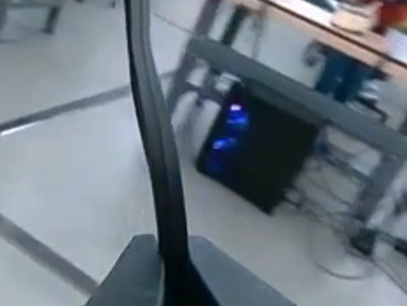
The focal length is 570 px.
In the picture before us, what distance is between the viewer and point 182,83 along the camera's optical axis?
308.5 centimetres

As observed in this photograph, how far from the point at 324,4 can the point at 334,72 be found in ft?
1.657

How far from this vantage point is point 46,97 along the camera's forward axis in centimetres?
283.2

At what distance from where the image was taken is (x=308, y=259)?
8.299ft

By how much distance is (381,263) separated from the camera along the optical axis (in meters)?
2.758

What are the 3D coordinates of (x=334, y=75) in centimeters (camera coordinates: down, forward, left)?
(-46.2, 359.0, -77.3)

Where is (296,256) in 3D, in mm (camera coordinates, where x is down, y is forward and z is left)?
(445, 2518, -388)

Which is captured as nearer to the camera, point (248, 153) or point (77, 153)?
point (77, 153)

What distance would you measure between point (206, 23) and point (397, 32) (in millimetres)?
907

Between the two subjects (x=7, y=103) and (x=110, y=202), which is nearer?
(x=110, y=202)

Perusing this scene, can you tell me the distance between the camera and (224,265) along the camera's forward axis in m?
0.094

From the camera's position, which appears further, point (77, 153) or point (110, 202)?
point (77, 153)

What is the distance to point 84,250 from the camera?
1951 mm

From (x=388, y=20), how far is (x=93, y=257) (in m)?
1.873

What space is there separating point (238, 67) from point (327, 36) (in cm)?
42.2

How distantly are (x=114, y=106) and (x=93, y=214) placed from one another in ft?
3.524

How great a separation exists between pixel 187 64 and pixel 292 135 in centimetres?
74.8

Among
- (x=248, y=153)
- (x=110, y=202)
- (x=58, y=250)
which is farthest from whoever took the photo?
(x=248, y=153)

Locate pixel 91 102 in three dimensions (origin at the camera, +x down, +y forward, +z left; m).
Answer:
(-0.272, 3.020, 0.606)

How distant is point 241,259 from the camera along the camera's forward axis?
2321 mm

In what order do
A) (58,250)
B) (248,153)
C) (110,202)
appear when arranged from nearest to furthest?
(58,250), (110,202), (248,153)

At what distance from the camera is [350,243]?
9.238ft

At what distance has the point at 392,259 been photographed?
9.314 feet
